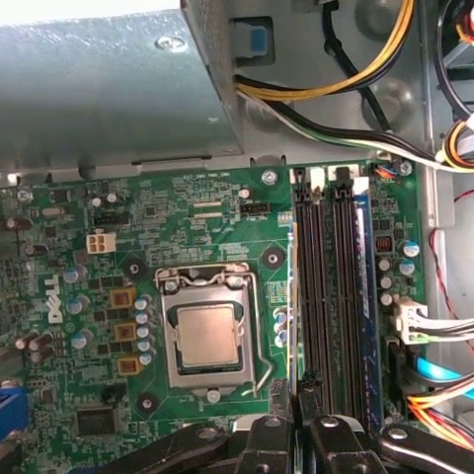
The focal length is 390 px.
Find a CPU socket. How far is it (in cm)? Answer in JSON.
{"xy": [207, 323], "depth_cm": 20.8}
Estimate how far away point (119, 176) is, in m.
0.216
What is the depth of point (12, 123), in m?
0.129
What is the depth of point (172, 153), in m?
0.203
